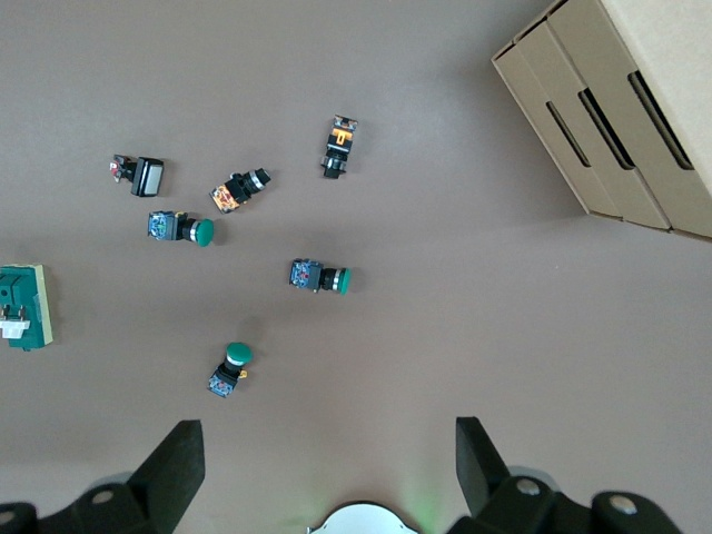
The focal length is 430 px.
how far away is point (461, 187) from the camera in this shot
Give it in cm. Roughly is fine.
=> around 57 centimetres
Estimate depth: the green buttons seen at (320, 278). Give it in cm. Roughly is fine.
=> around 58 centimetres
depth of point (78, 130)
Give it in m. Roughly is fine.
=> around 0.57 metres
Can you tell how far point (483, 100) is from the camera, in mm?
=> around 546 millimetres
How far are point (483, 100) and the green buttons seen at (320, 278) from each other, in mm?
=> around 312 millimetres
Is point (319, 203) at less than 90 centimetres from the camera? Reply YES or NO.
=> YES
